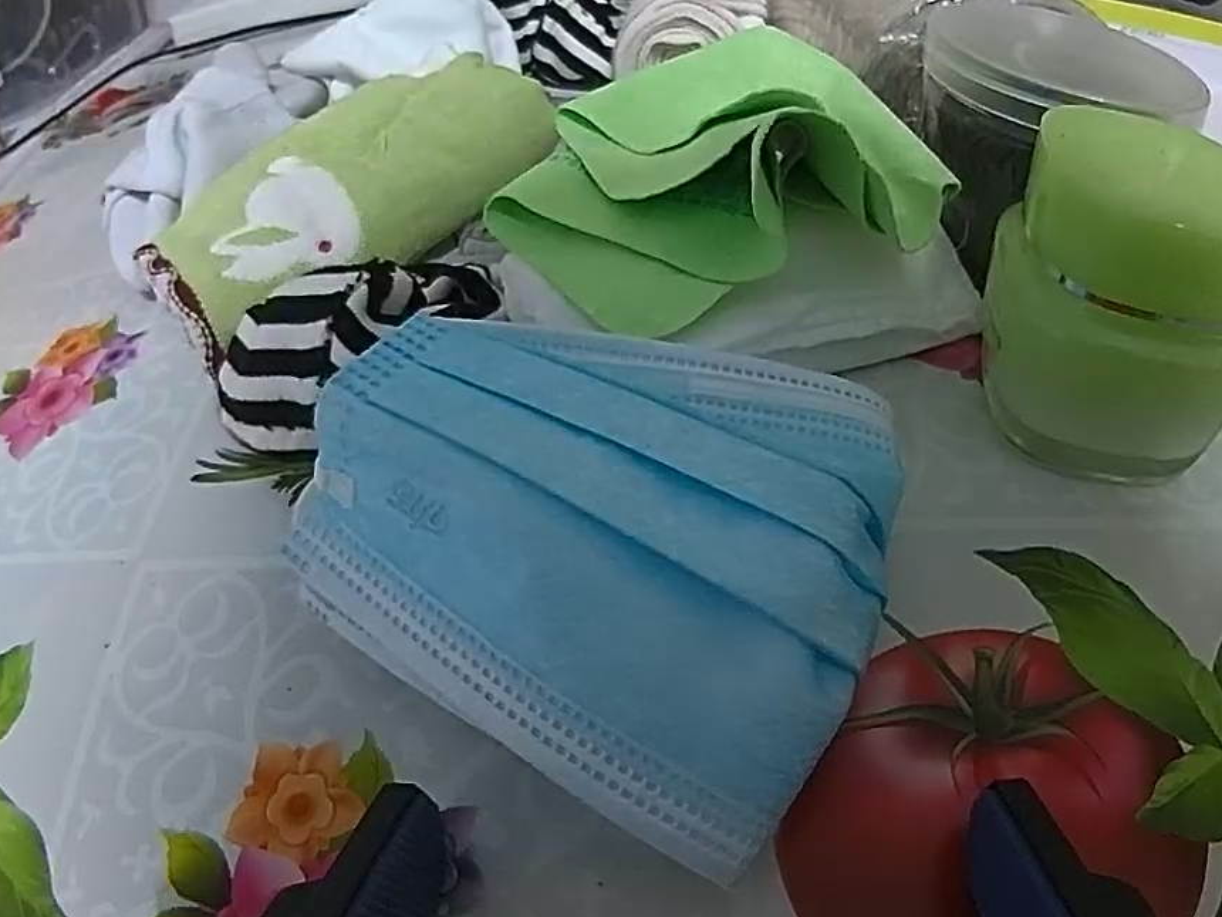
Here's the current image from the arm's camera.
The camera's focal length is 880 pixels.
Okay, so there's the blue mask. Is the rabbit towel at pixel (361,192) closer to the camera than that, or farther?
farther
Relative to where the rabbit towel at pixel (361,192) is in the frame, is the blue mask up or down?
down
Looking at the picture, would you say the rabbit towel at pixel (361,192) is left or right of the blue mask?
left
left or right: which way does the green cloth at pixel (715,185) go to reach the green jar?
right
